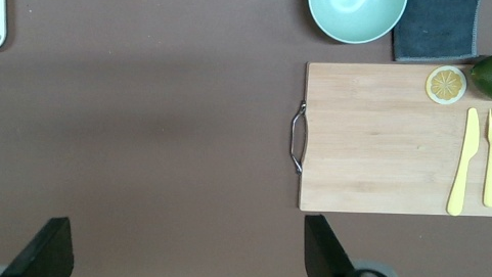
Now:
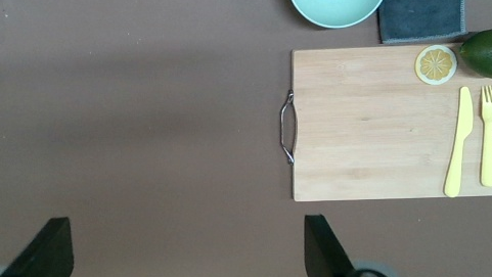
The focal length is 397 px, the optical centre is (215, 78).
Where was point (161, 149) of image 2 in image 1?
[172, 151]
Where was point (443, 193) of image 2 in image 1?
[446, 211]
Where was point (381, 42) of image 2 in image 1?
[394, 59]
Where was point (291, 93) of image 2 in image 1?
[303, 104]
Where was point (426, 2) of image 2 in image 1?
[439, 24]
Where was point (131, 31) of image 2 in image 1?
[151, 33]
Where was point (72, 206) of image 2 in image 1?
[78, 206]
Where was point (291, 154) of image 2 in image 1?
[299, 164]
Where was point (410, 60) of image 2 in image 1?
[421, 79]
